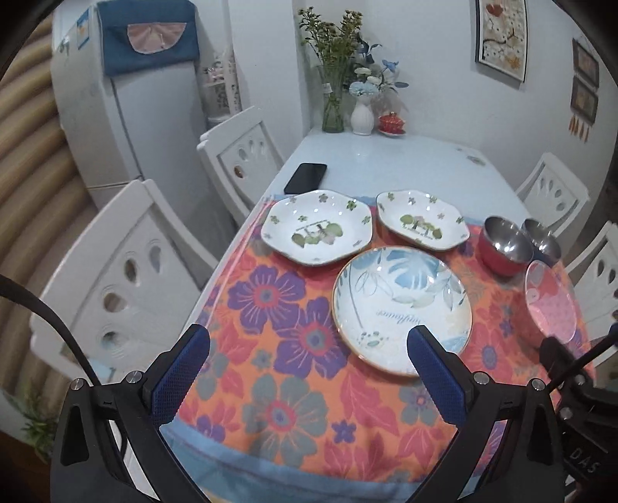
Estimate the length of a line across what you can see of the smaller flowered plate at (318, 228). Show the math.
True span ≈ 19.1 cm
Edges: (264, 241), (370, 214)
Apparent span = √((370 − 264)² + (241 − 214)²) = 109 px
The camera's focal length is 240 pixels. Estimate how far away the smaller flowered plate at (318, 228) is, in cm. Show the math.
Distance = focal length × true span / apparent span = 240 × 19.1 / 109 = 42.1 cm
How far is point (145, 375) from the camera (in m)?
0.065
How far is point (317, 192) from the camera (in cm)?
46.1
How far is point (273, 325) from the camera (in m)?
0.307
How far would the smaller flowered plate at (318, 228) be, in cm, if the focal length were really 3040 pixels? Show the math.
Distance = focal length × true span / apparent span = 3040 × 19.1 / 109 = 532.7 cm
